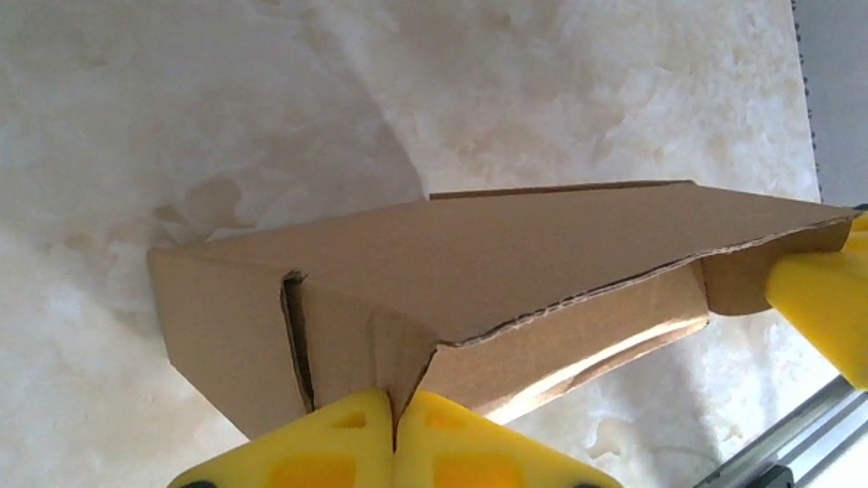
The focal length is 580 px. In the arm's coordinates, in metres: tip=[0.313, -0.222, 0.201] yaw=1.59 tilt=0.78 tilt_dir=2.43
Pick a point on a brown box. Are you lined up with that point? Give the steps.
Brown box: pixel (491, 301)
Spot straight below the gripper: (289, 378)
Error right in the picture ≈ 0.014 m
Error up in the picture ≈ 0.020 m
Picture right, in the arm's axes = (cos(yaw), sin(yaw)) = (cos(1.59), sin(1.59)) = (-0.019, 1.000)
Picture up, in the arm's axes = (-sin(yaw), cos(yaw)) = (-1.000, -0.019)
Move = error right × picture right + error up × picture up = 0.014 × (-0.019, 1.000) + 0.020 × (-1.000, -0.019) = (-0.020, 0.014) m
Goal = tip + move = (0.313, -0.222) + (-0.020, 0.014) = (0.293, -0.208) m
Length of the move = √((-0.020)² + 0.014²) = 0.024 m
Lined up (within 0.02 m)? 0.024 ≥ 0.02, so no
